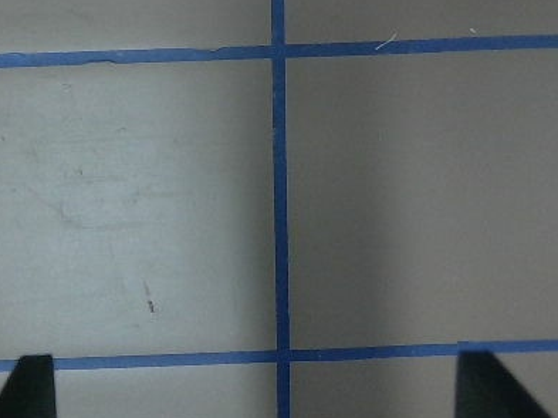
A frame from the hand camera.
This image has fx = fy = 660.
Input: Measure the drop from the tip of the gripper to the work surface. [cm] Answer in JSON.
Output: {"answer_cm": 34.1}
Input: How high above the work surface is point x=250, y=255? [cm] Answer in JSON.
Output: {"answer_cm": 0.0}
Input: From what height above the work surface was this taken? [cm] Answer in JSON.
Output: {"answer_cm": 49.2}
